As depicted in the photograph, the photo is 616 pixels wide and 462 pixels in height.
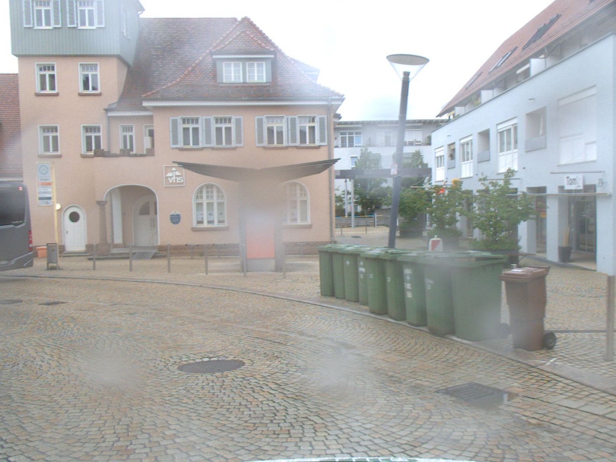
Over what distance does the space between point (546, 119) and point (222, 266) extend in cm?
1566

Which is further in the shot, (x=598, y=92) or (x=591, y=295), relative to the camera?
(x=598, y=92)

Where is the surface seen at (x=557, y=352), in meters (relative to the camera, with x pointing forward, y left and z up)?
(7.17, -2.93, -1.35)

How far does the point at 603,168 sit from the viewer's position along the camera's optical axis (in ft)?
66.7

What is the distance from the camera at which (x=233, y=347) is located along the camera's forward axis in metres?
9.07

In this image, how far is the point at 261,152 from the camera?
30.0 meters

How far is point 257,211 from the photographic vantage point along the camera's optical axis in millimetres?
19903

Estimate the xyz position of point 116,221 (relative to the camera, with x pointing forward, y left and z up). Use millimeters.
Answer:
(32564, 9895, 482)

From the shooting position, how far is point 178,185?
29928mm

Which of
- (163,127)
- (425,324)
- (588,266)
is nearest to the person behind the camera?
(425,324)

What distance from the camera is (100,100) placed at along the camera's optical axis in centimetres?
3242

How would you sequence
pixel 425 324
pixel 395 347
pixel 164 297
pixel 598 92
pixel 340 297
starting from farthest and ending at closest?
pixel 598 92, pixel 164 297, pixel 340 297, pixel 425 324, pixel 395 347

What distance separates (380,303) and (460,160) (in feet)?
103

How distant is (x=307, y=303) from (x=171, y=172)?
61.5 ft

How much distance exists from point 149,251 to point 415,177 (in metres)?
44.2

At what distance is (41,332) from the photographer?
35.9ft

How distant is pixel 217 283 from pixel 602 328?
1077 cm

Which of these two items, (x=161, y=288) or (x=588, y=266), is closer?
(x=161, y=288)

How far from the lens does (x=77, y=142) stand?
32.5 metres

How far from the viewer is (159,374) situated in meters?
7.16

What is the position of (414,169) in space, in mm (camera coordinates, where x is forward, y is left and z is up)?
(72601, -12583, 6926)

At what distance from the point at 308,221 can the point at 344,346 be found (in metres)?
22.0
